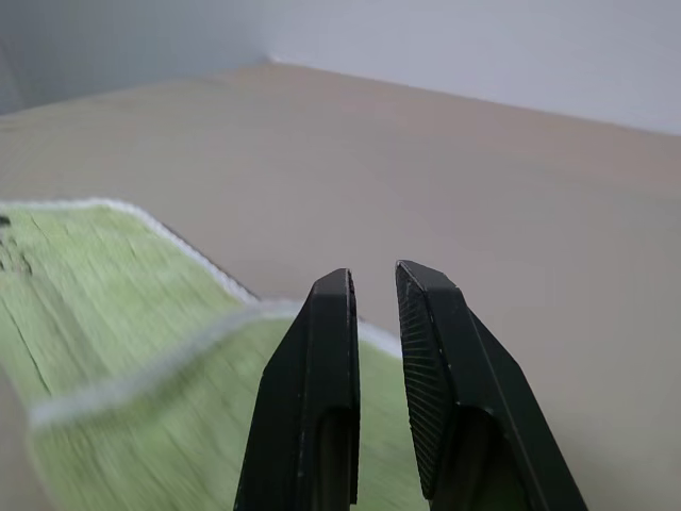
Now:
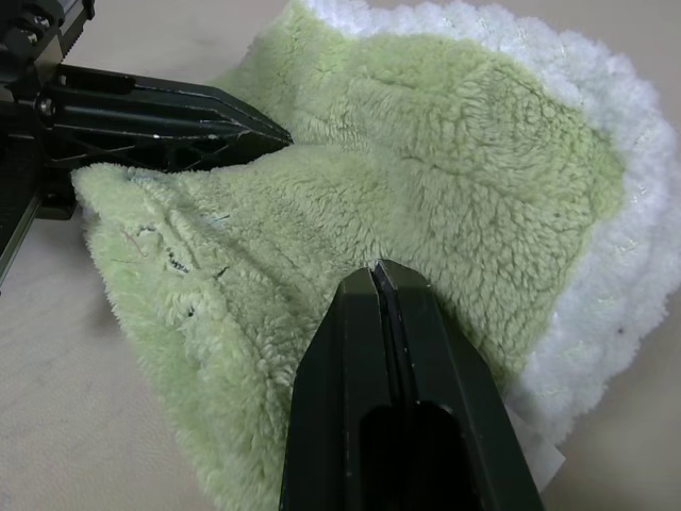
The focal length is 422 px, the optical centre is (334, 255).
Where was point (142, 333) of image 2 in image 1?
out of view
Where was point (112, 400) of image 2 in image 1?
out of view
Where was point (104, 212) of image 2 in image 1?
out of view
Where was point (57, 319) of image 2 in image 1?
out of view
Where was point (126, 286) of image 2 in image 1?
out of view
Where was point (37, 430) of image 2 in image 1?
out of view
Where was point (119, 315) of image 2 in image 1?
out of view
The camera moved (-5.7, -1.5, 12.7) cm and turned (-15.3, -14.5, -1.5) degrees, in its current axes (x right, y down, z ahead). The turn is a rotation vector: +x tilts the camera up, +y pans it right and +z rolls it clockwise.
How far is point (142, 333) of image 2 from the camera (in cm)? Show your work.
In image 1: out of view, so can't triangulate
Depth ≈ 8.4 cm
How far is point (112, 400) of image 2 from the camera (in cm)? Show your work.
In image 1: out of view, so can't triangulate
Depth ≈ 10.9 cm
